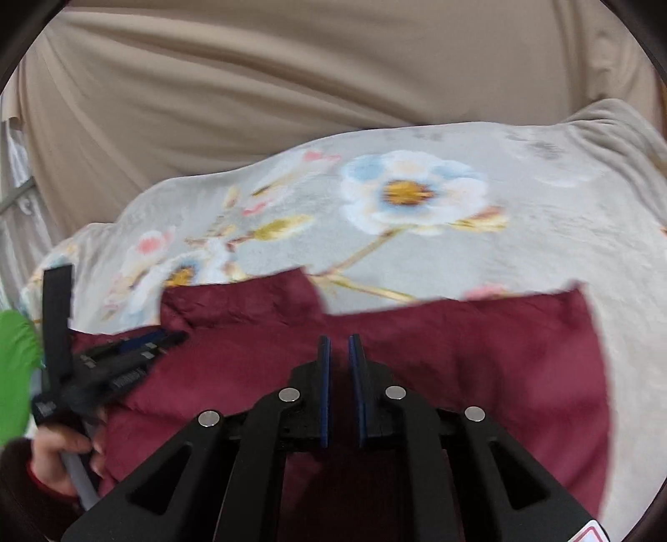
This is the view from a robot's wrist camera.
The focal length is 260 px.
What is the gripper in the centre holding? Its jaws are open, and nothing is clearly held between them.
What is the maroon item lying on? It is lying on a pale grey cloth with a floral pattern.
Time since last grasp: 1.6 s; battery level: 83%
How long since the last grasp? It has been 1.6 s since the last grasp.
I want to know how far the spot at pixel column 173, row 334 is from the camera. 8.2 inches
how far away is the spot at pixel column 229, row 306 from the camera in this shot 9.0 inches
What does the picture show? A gripper's open black jaws face a maroon padded item lying on a pale floral cloth, with a hand working a second black gripper at the left and beige fabric behind.
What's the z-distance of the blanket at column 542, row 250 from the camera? 7.3 inches
